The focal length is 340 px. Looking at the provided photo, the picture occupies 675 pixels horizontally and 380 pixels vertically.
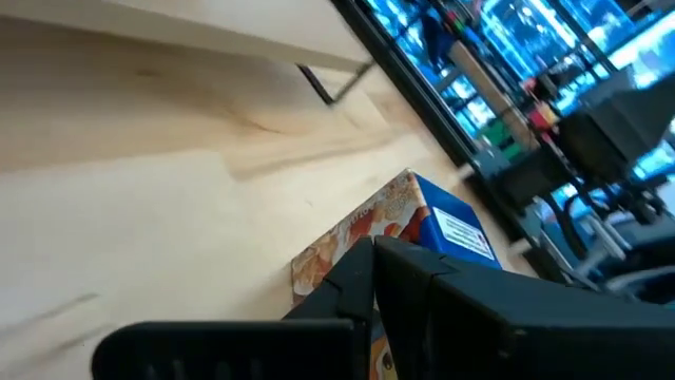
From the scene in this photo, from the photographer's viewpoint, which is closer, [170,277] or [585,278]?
[170,277]

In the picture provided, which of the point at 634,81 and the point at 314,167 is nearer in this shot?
the point at 314,167

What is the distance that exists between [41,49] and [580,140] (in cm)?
43.6

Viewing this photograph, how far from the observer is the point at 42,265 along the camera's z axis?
84mm

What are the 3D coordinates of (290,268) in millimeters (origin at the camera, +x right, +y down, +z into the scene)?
(-21, 31, 142)

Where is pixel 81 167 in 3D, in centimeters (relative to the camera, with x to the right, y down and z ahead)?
(-7.9, -0.8, 10.3)

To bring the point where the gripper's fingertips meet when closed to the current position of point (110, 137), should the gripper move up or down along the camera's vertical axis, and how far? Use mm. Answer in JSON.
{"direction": "up", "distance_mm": 38}

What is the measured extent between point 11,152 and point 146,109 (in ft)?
0.157

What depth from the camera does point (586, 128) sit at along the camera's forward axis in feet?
1.168

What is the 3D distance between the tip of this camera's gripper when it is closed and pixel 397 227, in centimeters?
1.1

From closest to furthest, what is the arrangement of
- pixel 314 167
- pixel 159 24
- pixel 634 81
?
pixel 159 24, pixel 314 167, pixel 634 81

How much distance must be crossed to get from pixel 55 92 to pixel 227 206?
0.066m

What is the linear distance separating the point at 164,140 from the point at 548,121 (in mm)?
394

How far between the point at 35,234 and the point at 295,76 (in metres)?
0.189

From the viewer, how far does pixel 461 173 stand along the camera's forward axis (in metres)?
0.427

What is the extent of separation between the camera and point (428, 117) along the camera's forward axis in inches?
17.23

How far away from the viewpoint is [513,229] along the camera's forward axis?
1.373 ft

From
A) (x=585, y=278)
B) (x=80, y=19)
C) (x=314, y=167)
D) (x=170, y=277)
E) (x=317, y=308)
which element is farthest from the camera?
(x=585, y=278)

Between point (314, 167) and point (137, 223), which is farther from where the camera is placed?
point (314, 167)

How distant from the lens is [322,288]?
0.069m

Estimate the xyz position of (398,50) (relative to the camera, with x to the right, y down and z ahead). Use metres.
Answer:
(0.078, -0.193, 0.459)

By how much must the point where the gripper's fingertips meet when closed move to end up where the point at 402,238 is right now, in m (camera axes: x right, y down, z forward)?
(0.009, -0.005, -0.004)

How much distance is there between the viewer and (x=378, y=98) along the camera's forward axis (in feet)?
1.176

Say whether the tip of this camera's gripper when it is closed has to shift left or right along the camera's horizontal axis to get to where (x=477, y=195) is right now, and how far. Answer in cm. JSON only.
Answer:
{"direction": "right", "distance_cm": 16.1}

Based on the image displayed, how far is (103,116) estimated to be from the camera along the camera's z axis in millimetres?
117

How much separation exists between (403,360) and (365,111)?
26.1 cm

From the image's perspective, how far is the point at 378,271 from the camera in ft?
0.280
